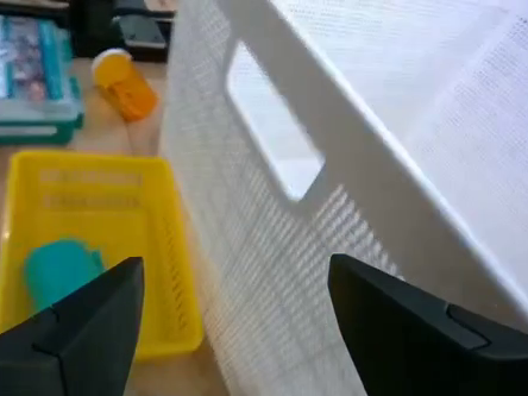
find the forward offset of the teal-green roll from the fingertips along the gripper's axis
About 11.6 centimeters

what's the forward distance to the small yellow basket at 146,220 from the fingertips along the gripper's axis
About 20.7 centimeters

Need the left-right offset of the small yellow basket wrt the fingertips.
Left by 6.3 centimeters

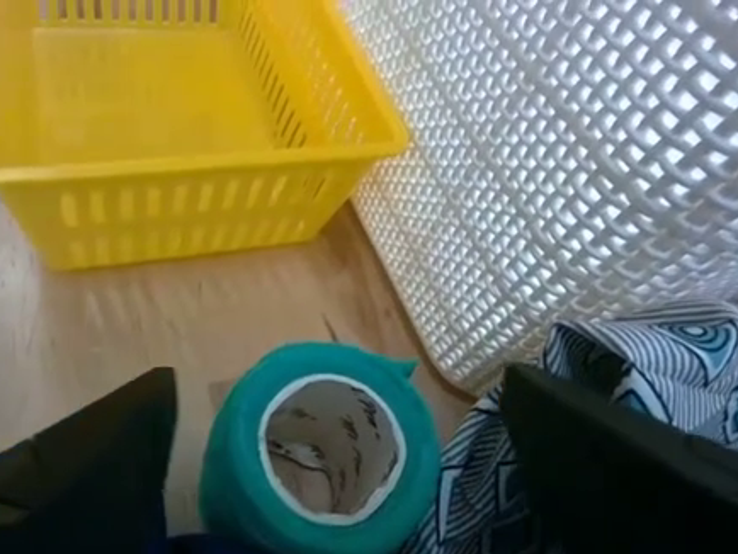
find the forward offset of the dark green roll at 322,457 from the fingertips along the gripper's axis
About 3.2 centimeters

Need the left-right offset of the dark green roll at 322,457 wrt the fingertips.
Left by 0.4 centimeters

